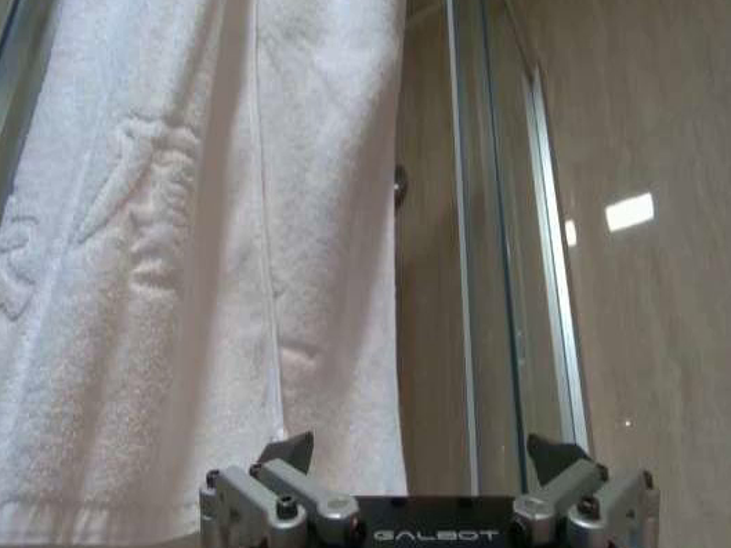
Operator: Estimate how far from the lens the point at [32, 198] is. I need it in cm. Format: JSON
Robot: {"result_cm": 38}
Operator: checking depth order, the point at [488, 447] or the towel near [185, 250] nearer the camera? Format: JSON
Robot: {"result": "towel near [185, 250]"}
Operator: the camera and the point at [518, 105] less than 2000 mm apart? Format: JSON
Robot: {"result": true}
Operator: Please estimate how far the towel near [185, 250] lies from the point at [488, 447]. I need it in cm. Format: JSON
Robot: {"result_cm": 37}
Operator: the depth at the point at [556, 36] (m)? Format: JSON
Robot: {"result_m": 1.09}
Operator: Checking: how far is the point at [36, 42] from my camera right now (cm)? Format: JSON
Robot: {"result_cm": 59}
